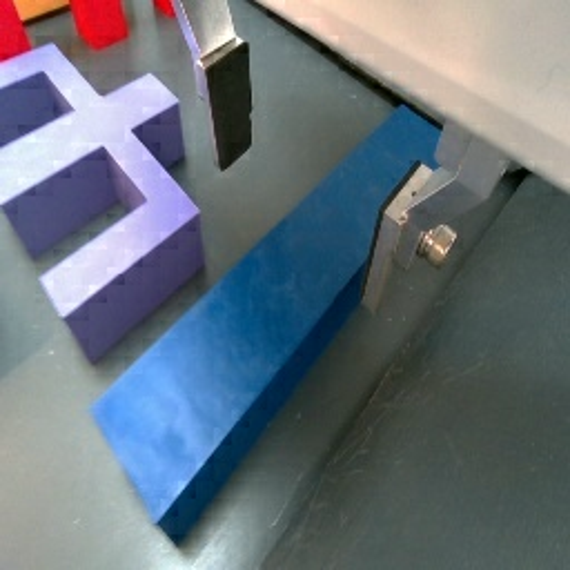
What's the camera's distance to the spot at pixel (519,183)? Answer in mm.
Approximately 238 mm.
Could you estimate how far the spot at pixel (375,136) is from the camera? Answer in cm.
Looks like 18.9 cm.
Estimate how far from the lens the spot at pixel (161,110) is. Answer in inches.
I'd say 7.8 in.
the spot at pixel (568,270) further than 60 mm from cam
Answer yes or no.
Yes.
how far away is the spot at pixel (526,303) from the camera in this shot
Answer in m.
I'd estimate 0.144 m.
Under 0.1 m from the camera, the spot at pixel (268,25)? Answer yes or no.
No.
